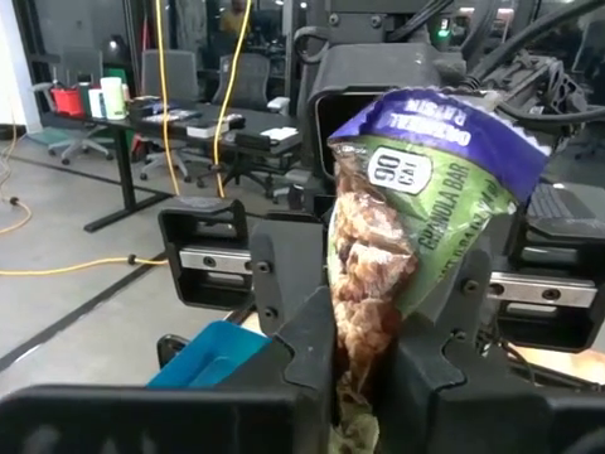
Could you check which is nearer to the camera, point 550,317 or point 49,271?
(A) point 49,271
(B) point 550,317
B
Would you say point 449,216 or point 33,252 is farther from the camera?
(A) point 33,252
(B) point 449,216
A
Pick the nearer of point 73,95 and point 13,58.
(A) point 13,58
(B) point 73,95
B
how far point 13,58 from point 449,216
(A) 5.39 m
(B) 8.46 m
A
Tell me how far it is between point 73,95 and point 550,317.
(A) 1.33 m
(B) 2.82 m
B
Find out if point 248,250 is farther than 0.4 m from the camera
(A) Yes
(B) No
B
Could you work out the distance between point 49,271 and point 33,252?
(A) 0.30 m
(B) 0.16 m
(C) 0.09 m
A
